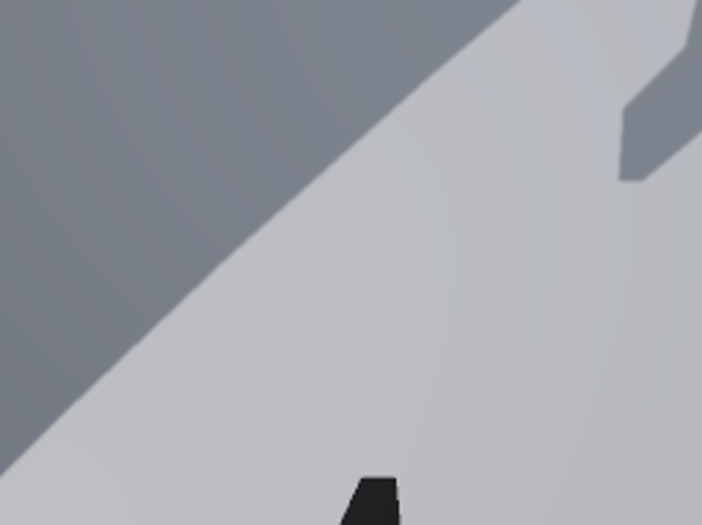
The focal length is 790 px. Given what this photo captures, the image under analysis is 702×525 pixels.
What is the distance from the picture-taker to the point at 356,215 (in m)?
0.202

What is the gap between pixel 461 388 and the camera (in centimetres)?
21.3

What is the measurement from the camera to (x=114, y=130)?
8.19 inches

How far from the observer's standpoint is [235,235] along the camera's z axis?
0.693 ft

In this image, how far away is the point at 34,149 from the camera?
0.705 ft

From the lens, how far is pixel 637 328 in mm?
195

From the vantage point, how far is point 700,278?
0.610 ft

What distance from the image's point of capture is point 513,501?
223 mm

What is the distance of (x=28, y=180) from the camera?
0.716 feet
